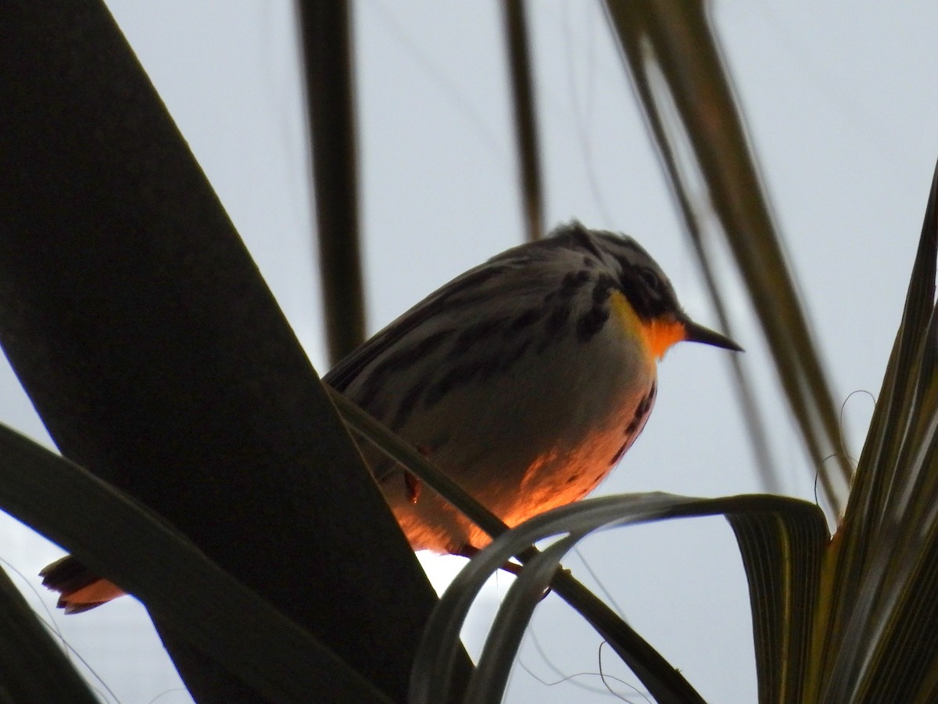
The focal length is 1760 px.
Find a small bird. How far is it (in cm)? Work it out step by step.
Position in the image: (506, 386)
Endpoints: (69, 611), (674, 296)
Size in the image = √((674 - 69)² + (611 - 296)²) = 682 px
Physical size ≈ 12.0 cm
Distance = focal length × physical size / size in the image = 1760 × 12.0 / 682 = 31.0 cm
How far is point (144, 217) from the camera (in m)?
0.182
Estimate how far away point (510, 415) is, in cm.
29.4
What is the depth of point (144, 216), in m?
0.182
